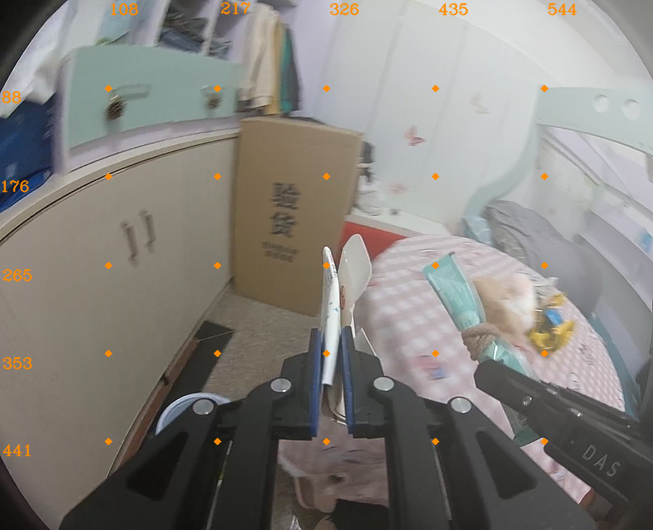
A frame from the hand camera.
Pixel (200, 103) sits 62.3 cm from the camera.
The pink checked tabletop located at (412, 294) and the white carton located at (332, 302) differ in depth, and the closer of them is the white carton.
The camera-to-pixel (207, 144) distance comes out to 65.0 cm.
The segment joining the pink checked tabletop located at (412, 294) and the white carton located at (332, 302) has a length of 18.5 cm.
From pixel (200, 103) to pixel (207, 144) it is 17.6 cm.
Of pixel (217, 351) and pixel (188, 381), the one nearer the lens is pixel (188, 381).
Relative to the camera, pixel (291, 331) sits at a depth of 109.5 cm.
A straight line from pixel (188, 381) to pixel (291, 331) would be 50.4 cm long.
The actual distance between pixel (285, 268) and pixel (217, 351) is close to 45.9 cm.
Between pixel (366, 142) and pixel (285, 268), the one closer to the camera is pixel (285, 268).
